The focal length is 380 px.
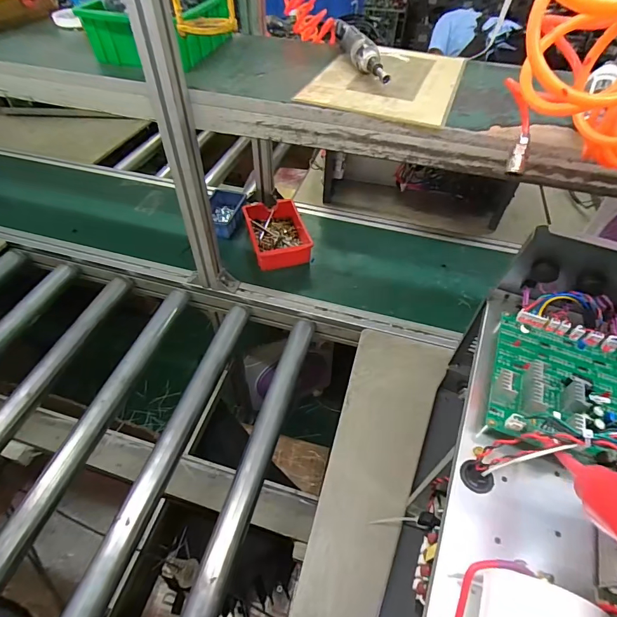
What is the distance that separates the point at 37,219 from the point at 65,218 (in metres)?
0.087

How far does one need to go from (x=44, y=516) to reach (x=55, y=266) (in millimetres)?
554

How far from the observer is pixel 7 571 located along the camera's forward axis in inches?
20.84

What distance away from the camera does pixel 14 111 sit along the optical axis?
4.706 feet

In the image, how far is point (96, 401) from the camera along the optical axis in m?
0.679

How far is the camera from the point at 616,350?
0.429 metres

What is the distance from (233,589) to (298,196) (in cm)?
96.5

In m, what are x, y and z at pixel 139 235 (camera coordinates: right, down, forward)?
(-0.451, -0.195, 1.007)

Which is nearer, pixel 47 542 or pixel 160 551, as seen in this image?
pixel 160 551

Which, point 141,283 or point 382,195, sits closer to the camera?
point 141,283

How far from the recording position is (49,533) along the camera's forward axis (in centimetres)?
103.3

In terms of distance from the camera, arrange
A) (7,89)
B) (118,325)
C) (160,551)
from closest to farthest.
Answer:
(7,89)
(160,551)
(118,325)

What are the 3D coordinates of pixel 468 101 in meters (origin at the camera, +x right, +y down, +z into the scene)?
(0.232, -0.299, 0.547)

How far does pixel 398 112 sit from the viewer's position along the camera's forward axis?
0.528 meters

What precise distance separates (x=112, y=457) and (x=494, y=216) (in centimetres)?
112.9

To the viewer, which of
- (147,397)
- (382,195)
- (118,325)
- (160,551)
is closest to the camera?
(160,551)

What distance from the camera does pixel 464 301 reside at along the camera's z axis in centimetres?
83.4

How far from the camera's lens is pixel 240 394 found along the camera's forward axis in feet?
4.139

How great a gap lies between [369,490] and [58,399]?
71.9 cm

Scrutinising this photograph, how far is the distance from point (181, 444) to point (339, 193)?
789 millimetres

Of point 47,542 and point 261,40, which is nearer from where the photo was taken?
point 261,40

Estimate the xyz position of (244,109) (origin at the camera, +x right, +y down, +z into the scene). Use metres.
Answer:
(-0.096, -0.297, 0.563)

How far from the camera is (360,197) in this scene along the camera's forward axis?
3.574ft
